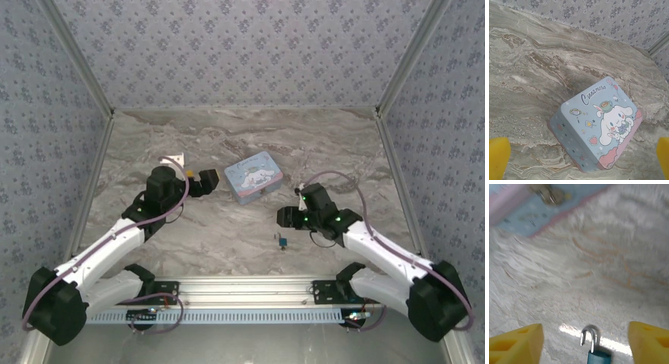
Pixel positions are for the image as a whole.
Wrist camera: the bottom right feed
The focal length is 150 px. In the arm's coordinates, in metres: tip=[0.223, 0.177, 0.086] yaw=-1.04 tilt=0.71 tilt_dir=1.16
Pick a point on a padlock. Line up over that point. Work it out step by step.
Padlock: at (597, 358)
Going straight down, the gripper lands at: (616, 313)
Error right in the image ≈ -0.019 m
Error up in the image ≈ -0.046 m
Image right, in the arm's axes = (cos(yaw), sin(yaw)) = (cos(-1.04), sin(-1.04)) = (0.506, -0.862)
Image up, in the arm's axes = (-sin(yaw), cos(yaw)) = (0.862, 0.506)
Move = error right × image right + error up × image up = -0.019 × (0.506, -0.862) + (-0.046) × (0.862, 0.506) = (-0.049, -0.007) m
Goal = tip + move = (0.223, 0.177) + (-0.049, -0.007) = (0.174, 0.170) m
Length of the move = √((-0.049)² + (-0.007)²) = 0.049 m
Lined up to begin with (within 0.02 m)? 0.049 ≥ 0.02, so no
